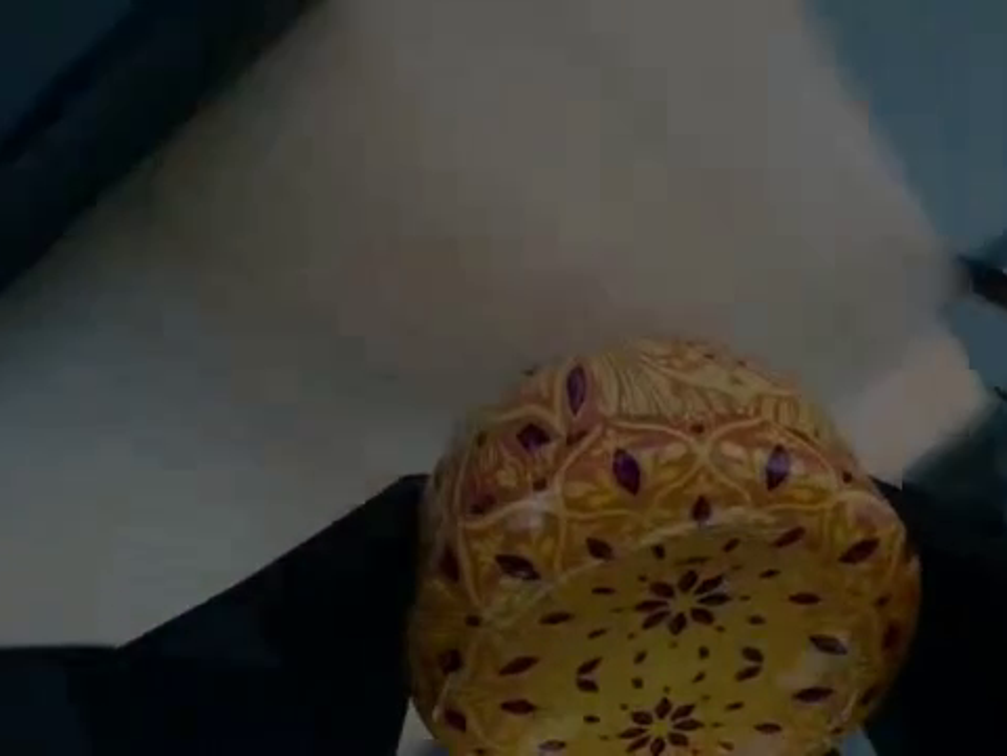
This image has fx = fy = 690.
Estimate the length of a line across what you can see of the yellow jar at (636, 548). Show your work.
True span ≈ 5.5 cm
Edge pixels: (420, 548), (911, 548)
Span in pixels = 911 − 420 = 491 px
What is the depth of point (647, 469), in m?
0.069
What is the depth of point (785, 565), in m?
0.073
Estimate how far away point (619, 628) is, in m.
0.075
